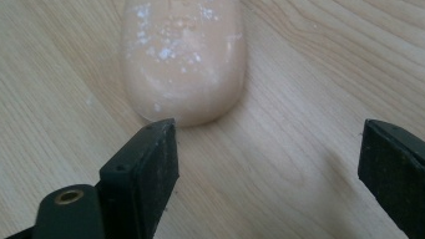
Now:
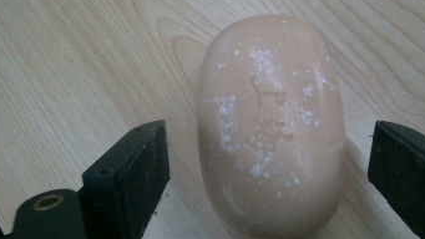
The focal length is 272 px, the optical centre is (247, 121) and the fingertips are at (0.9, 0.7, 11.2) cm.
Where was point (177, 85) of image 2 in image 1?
[111, 22]
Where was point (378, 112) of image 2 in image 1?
[280, 33]
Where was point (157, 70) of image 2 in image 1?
[94, 12]
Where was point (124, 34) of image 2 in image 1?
out of view
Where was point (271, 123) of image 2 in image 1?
[178, 19]
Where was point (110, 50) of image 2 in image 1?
out of view
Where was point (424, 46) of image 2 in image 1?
out of view
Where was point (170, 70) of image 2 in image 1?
[105, 11]
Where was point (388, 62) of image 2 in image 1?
out of view
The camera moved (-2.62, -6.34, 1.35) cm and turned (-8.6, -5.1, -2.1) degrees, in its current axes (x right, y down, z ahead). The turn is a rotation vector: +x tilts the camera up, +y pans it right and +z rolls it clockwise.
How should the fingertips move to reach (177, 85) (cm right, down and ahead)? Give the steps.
Match in image 1: (111, 22)
Lens distortion: small
With the camera's turn undone = (111, 22) rotated by (8.6, 5.1, 2.1) degrees = (136, -27)
Disparity in y = -27 - 85 = -112 px
Pixels from centre = -27 - 121 = -148 px
Depth = (focal length * move down - pixels from centre * move ahead) / disparity = (272 * (-6.34) - (-148) * 1.35) / (-112) = (-1724.48 - (-199.8)) / (-112) = -1524.68 / (-112) = 13.6 cm
Right of the camera = (x - centre x) * depth / focal length = (177 - 247) * 13.6 / 272 = -3.5 cm
Down from the camera = (y - centre y) * depth / focal length = (85 - 121) * 13.6 / 272 = -1.8 cm
From the fingertips = (right, down, depth) - fingertips = (-3.5, -1.8, 13.6) - (0.9, 0.7, 11.2) = (-4.4, -2.5, 2.4) cm
Would the fingertips close on that exact spot? no
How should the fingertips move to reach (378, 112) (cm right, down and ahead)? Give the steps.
Match in image 1: (280, 33)
Lens distortion: small
With the camera's turn undone = (280, 33) rotated by (8.6, 5.1, 2.1) degrees = (312, -15)
Disparity in y = -15 - 112 = -127 px
Pixels from centre = -15 - 121 = -136 px
Depth = (focal length * move down - pixels from centre * move ahead) / disparity = (272 * (-6.34) - (-136) * 1.35) / (-127) = (-1724.48 - (-183.6)) / (-127) = -1540.88 / (-127) = 12.1 cm
Right of the camera = (x - centre x) * depth / focal length = (378 - 247) * 12.1 / 272 = 5.8 cm
Down from the camera = (y - centre y) * depth / focal length = (112 - 121) * 12.1 / 272 = -0.4 cm
From the fingertips = (right, down, depth) - fingertips = (5.8, -0.4, 12.1) - (0.9, 0.7, 11.2) = (4.9, -1.1, 0.9) cm
Would the fingertips close on that exact spot? maybe
